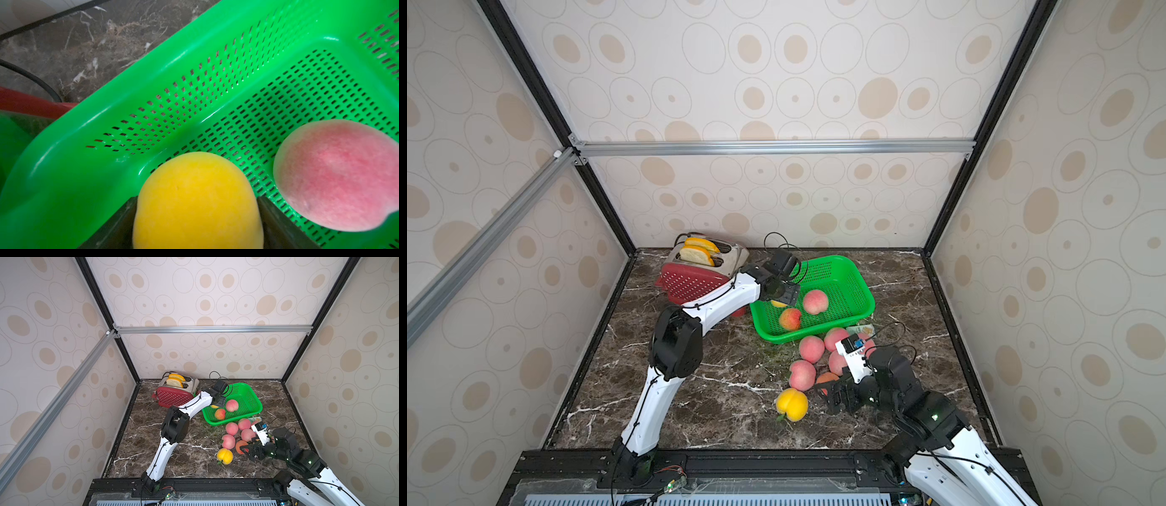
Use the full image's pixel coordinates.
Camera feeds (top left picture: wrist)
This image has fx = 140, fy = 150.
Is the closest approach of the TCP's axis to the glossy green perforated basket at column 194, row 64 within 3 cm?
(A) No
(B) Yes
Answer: (A)
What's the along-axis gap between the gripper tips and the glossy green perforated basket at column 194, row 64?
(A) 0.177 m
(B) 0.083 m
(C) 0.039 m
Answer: (C)
